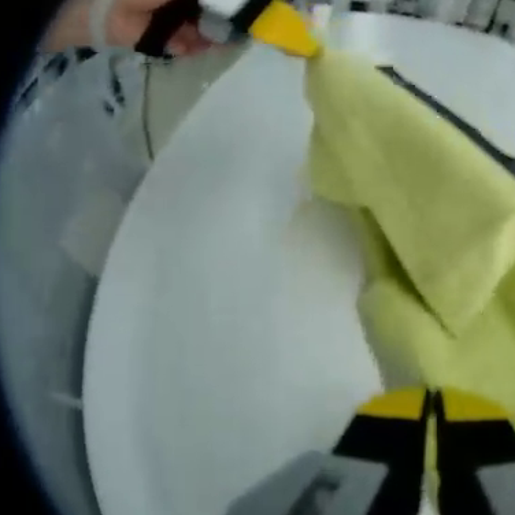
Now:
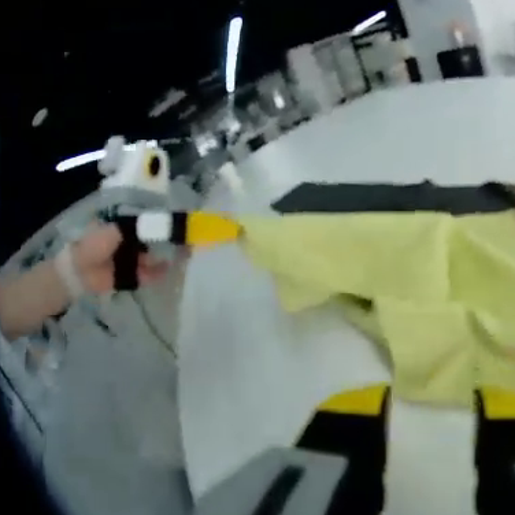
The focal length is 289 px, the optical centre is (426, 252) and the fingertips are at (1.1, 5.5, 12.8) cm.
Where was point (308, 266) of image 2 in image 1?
[362, 154]
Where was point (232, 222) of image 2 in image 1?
[314, 36]
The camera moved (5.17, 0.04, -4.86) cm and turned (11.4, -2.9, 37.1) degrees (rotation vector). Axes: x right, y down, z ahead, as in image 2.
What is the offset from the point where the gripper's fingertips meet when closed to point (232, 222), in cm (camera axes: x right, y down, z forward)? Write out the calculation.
In image 1: (314, 36)
Lens distortion: too large to triangulate
Estimated depth: about 19.3 cm
Right of the camera: about -15.6 cm
Down from the camera: about -2.4 cm
Offset = (right, down, depth) - fingertips = (-15.6, -2.4, 19.3) - (1.1, 5.5, 12.8) = (-16.7, -7.9, 6.5) cm
Between the fingers? no
